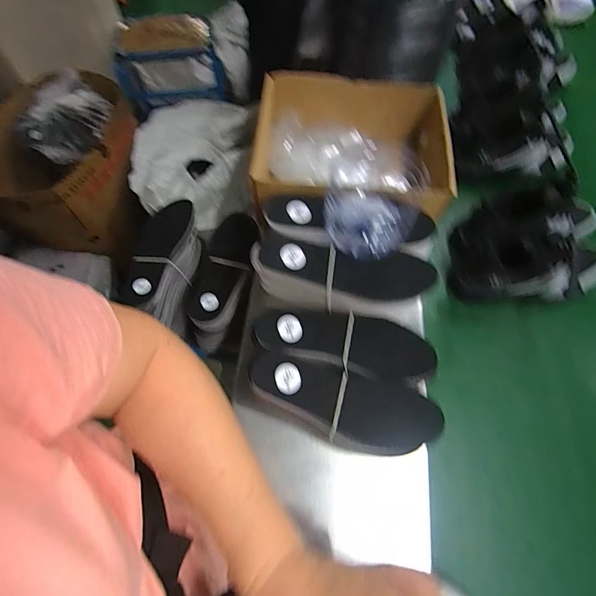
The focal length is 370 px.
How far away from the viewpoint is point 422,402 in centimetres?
39.8

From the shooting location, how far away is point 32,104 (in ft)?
3.349

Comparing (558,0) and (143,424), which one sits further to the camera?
(558,0)

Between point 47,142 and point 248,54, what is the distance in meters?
0.856

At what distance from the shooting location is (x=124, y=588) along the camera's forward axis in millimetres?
164

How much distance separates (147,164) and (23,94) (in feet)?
1.340

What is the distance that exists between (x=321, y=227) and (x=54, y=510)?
37.9 centimetres

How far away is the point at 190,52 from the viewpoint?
1093 mm

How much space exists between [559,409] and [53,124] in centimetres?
133.7

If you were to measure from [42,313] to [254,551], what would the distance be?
181 millimetres

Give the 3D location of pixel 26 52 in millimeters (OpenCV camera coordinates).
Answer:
(-1078, -977, 1459)

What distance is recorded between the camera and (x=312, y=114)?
0.630 meters

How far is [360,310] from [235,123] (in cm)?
91.8

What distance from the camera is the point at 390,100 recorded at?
0.590m

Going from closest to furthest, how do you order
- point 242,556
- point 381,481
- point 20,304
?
point 20,304
point 242,556
point 381,481

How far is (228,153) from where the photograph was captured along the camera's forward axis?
1.039 meters

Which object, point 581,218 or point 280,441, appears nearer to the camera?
point 280,441

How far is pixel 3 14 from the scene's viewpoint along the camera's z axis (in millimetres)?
1229

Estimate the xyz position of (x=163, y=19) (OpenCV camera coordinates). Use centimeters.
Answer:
(-41.9, -87.1, 114.7)

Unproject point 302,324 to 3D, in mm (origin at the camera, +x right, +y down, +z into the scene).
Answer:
(6, 32, 440)

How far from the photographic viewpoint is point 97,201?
100.2 centimetres

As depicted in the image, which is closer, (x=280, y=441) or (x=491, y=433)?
(x=280, y=441)

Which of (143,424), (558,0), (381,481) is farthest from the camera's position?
(558,0)
